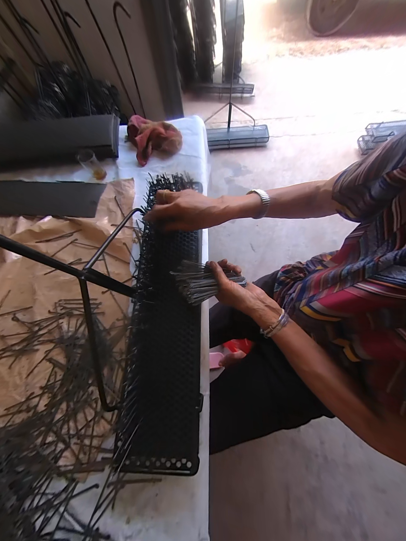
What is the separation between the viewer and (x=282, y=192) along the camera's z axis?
1.146 ft

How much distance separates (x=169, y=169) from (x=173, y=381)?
2.171ft

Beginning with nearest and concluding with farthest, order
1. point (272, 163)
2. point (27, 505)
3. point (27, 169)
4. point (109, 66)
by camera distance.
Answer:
1. point (27, 505)
2. point (27, 169)
3. point (109, 66)
4. point (272, 163)

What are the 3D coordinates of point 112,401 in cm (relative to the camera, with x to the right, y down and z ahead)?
(-20.3, 29.2, 38.5)

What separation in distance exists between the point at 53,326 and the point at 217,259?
89.3 centimetres

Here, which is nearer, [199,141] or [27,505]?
[27,505]

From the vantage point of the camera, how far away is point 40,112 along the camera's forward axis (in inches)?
34.11

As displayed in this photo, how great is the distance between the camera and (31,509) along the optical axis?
33.5cm

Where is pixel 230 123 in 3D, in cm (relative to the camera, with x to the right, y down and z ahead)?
(25.6, -135.2, 157.9)

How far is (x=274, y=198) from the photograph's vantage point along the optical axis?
13.68 inches

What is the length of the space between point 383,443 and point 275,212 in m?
0.40

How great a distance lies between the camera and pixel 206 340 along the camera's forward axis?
0.42 meters

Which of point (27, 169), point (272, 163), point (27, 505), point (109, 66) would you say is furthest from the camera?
point (272, 163)

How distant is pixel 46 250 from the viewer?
0.52 m

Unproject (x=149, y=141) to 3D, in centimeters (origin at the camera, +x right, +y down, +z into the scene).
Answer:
(-19.0, -46.0, 61.4)

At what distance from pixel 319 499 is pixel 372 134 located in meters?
2.25

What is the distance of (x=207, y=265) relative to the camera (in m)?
0.36

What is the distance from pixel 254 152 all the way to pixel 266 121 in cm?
62.7

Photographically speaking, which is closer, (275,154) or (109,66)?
(109,66)

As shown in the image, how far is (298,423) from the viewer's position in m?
0.38

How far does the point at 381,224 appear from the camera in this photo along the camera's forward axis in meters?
0.22

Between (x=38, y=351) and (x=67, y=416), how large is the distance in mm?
175

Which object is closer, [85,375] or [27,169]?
[85,375]
